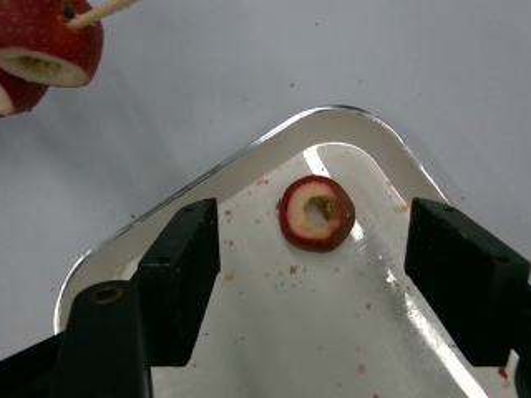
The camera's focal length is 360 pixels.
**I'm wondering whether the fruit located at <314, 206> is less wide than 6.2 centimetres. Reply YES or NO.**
YES

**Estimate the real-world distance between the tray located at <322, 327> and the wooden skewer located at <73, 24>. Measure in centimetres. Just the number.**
12.7

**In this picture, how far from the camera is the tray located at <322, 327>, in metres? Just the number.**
0.140

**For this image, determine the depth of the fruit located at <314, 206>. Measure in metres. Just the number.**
0.134

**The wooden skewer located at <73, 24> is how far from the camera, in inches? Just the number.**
3.6

